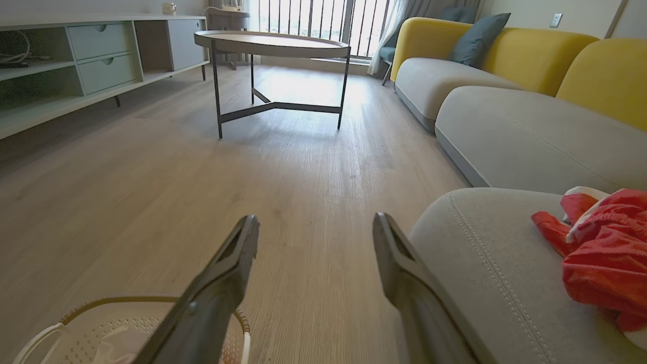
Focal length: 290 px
[request] How distant is the surface at 284,204 from the surface at 279,67?
(A) 583.8 cm (B) 295.8 cm
[reply] (B) 295.8 cm
[request] How distant is the surface at 71,123 from the surface at 180,273?
(A) 260.1 cm (B) 142.3 cm (C) 475.4 cm
[reply] (B) 142.3 cm
[request] How distant is the surface at 621,216 from the surface at 140,159?
(A) 69.7 cm (B) 144.8 cm
[reply] (B) 144.8 cm
[request] Which one's nearer, the surface at 621,216 or the surface at 71,123?
(A) the surface at 71,123 (B) the surface at 621,216
[reply] (B) the surface at 621,216
[request] Estimate how far from the lens the surface at 140,159 is.
(A) 121.2 cm (B) 74.6 cm (C) 45.9 cm
[reply] (A) 121.2 cm
[request] distance camera the surface at 180,273
(A) 71.6 cm (B) 41.5 cm (C) 24.1 cm (D) 14.0 cm
[reply] (A) 71.6 cm
[request] i need the depth for the surface at 195,170
(A) 451.9 cm (B) 117.0 cm (C) 183.6 cm (D) 288.0 cm
[reply] (B) 117.0 cm
[request] camera to the surface at 279,67 distance pls
(A) 2836.1 cm (B) 705.8 cm (C) 352.1 cm (D) 1414.9 cm
[reply] (C) 352.1 cm
